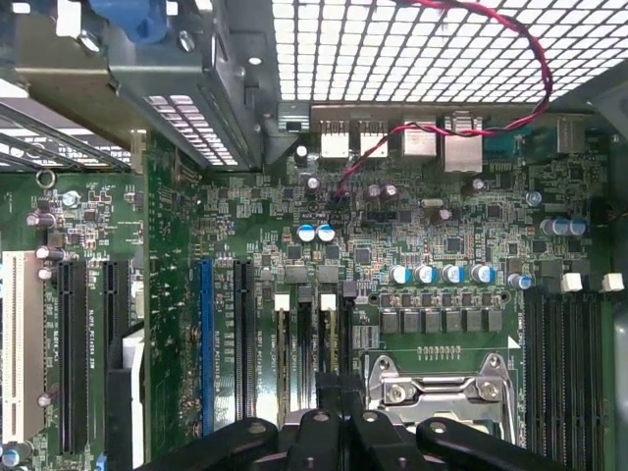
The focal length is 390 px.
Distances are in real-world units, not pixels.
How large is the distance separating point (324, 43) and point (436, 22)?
0.100 feet

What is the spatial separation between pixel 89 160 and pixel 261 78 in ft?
0.301

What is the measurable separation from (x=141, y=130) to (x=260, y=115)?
5.8 centimetres

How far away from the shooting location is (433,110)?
163 mm

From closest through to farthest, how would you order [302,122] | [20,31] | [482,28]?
[20,31] < [482,28] < [302,122]

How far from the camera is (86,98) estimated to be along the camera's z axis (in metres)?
0.096

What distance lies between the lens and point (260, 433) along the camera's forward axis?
10.1 centimetres

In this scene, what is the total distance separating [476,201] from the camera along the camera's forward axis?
0.196 meters

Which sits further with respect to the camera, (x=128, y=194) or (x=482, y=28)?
(x=128, y=194)

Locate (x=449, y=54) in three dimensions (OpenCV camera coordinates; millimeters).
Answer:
(42, -57, 117)

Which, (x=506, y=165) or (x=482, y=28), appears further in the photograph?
(x=506, y=165)

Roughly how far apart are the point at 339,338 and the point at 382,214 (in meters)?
0.063

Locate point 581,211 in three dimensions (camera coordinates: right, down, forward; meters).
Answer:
(0.138, -0.015, 0.198)

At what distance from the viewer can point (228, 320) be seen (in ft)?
0.624

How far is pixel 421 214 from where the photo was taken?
0.638 feet

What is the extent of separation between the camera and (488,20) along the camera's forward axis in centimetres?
9.8

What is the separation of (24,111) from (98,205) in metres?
0.083

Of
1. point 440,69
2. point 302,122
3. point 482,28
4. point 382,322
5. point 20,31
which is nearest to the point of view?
point 20,31

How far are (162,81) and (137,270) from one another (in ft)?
0.409

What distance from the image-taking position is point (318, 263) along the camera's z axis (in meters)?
0.192

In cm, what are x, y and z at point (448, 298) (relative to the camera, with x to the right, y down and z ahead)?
(6.8, 2.9, 19.3)

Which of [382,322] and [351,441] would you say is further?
[382,322]

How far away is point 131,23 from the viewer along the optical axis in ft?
0.239
